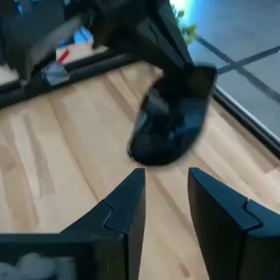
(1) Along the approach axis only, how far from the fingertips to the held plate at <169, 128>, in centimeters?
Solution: 11.5 centimeters
